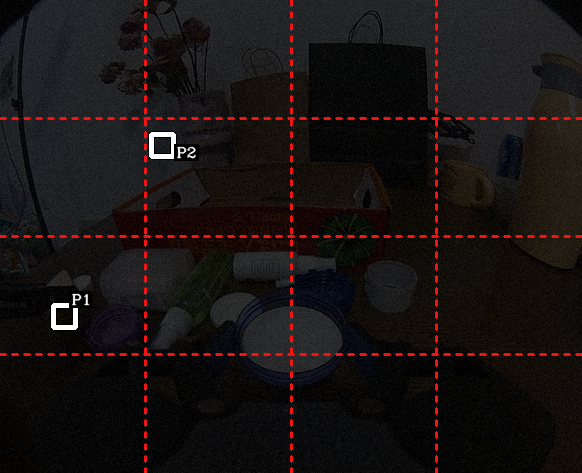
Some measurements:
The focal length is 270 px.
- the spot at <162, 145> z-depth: 75.3cm
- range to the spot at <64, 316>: 17.3cm
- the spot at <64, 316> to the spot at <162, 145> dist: 75.9cm
